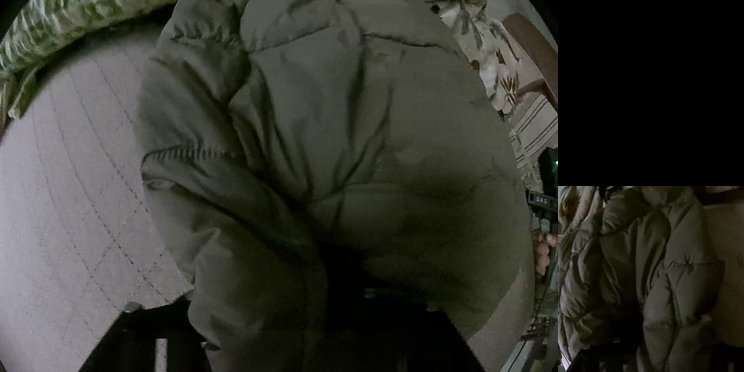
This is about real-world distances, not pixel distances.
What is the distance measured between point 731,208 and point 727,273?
15.1cm

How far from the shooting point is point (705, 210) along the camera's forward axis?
166mm

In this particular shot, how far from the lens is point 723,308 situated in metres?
0.099

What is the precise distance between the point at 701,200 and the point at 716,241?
0.362ft

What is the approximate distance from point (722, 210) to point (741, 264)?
0.124m

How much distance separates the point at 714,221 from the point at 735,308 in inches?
5.78

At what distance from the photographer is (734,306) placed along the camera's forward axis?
0.305ft

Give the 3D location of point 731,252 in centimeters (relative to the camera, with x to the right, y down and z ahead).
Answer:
(10.6, -3.9, 11.5)

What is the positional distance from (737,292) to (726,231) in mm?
100

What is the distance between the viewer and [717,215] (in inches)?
5.81

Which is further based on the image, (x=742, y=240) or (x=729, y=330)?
(x=742, y=240)

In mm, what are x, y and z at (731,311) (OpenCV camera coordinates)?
(89, 35, 93)

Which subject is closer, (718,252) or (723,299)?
(723,299)

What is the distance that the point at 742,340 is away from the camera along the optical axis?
0.073 metres

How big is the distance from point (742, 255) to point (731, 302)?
0.222 ft

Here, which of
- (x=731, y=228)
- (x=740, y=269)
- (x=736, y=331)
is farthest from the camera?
(x=731, y=228)

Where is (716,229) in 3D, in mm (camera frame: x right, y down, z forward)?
(101, -83, 140)

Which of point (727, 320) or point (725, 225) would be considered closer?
point (727, 320)

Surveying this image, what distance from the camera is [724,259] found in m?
0.118

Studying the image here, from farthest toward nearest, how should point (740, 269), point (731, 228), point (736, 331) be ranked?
point (731, 228)
point (740, 269)
point (736, 331)

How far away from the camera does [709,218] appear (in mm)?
155

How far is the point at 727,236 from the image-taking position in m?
0.126

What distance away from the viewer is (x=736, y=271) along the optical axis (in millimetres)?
104
